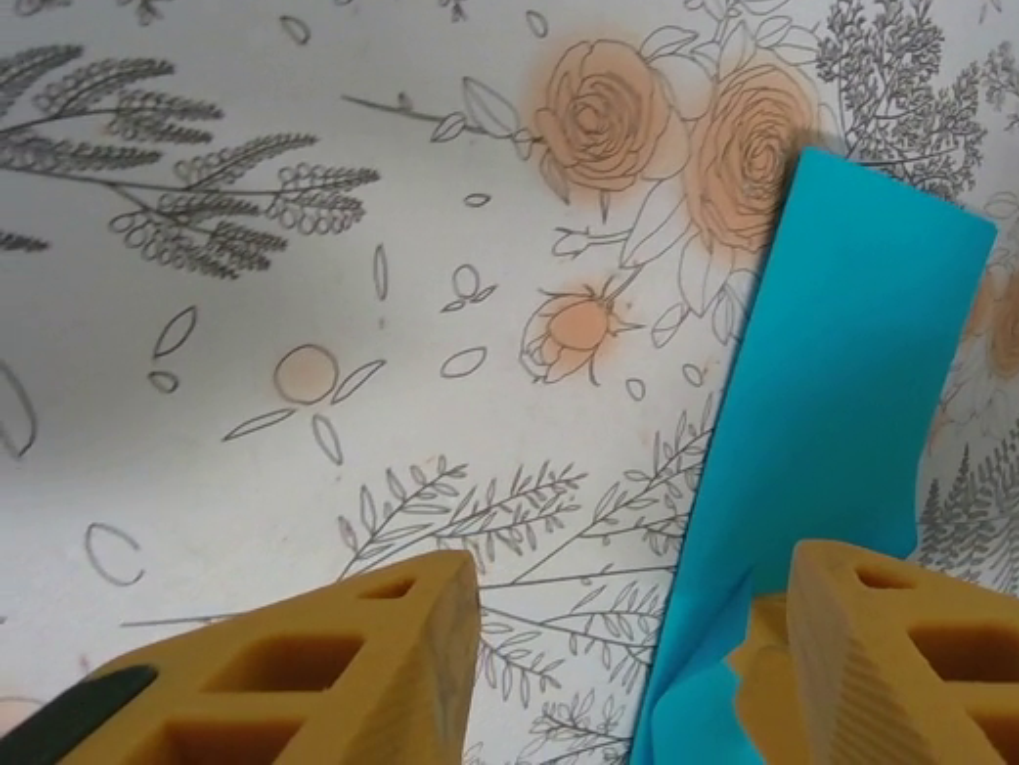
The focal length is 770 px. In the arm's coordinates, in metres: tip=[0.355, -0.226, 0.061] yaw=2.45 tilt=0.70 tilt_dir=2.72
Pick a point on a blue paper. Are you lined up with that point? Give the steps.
Blue paper: at (875, 265)
Spot straight below the gripper: (447, 440)
Error right in the image ≈ 0.114 m
Error up in the image ≈ 0.013 m
Image right, in the arm's axes = (cos(yaw), sin(yaw)) = (cos(2.45), sin(2.45)) = (-0.770, 0.638)
Image up, in the arm's axes = (-sin(yaw), cos(yaw)) = (-0.638, -0.770)
Move = error right × image right + error up × image up = 0.114 × (-0.770, 0.638) + 0.013 × (-0.638, -0.770) = (-0.096, 0.063) m
Target = tip + move = (0.355, -0.226) + (-0.096, 0.063) = (0.259, -0.163) m
Length of the move = √((-0.096)² + 0.063²) = 0.115 m
Lined up (within 0.02 m)? 0.115 ≥ 0.02, so no
